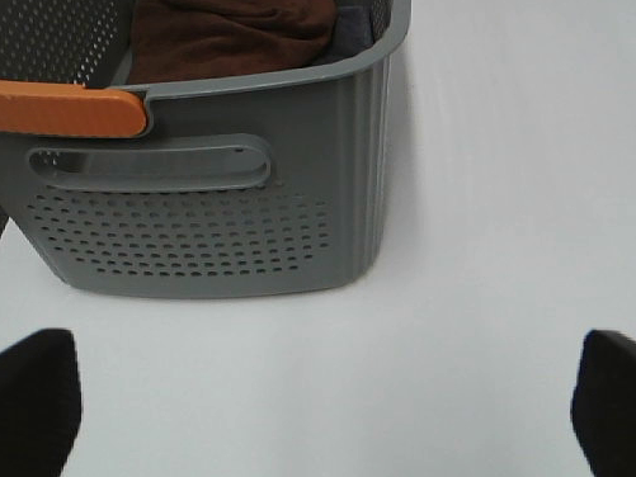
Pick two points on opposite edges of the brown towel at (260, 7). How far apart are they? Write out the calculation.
Actual size: about 17.9 cm
Endpoints: (135, 7), (337, 7)
Size in the image = 337 - 135 = 202 px
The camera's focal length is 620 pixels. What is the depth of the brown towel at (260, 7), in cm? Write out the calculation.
Depth = focal length * actual size / size in the image = 620 * 17.9 / 202 = 54.9 cm
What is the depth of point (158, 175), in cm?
30.6
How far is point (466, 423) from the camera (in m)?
0.353
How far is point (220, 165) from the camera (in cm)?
32.4
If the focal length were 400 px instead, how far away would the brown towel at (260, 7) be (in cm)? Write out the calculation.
Depth = focal length * actual size / size in the image = 400 * 17.9 / 202 = 35.4 cm
